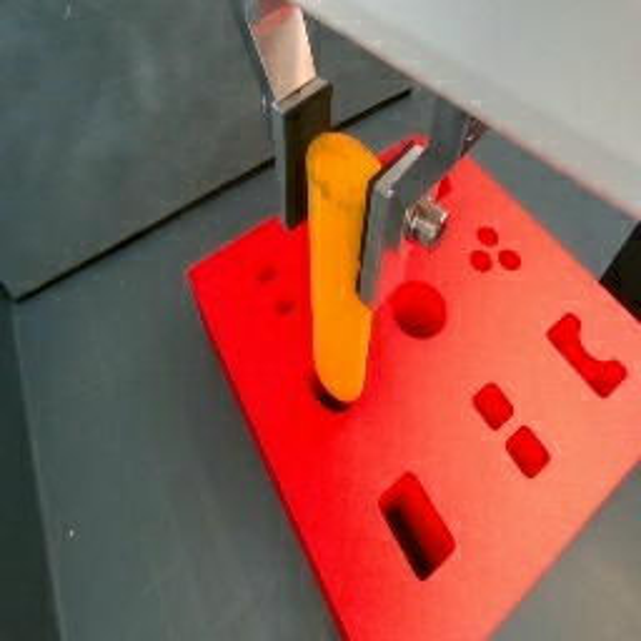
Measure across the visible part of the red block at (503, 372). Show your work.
Real size ≈ 23.6 cm
Edges: (274, 475), (630, 315)
Size in the image = √((630 - 274)² + (475 - 315)²) = 390 px
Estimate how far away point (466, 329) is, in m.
0.25
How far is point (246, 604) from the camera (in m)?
0.23
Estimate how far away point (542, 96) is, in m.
0.06
